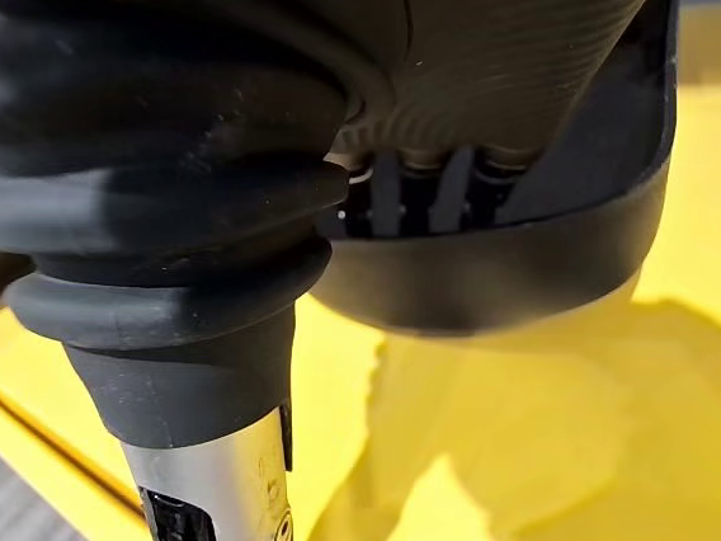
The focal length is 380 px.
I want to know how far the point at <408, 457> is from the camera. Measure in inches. About 5.1 in from the camera.
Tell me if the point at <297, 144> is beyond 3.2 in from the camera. No
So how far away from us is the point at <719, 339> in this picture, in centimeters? Looks like 12.8 cm.
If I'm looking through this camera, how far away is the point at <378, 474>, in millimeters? Approximately 128 mm.
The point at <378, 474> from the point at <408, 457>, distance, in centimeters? That's roughly 1.2 cm.
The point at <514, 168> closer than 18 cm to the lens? Yes
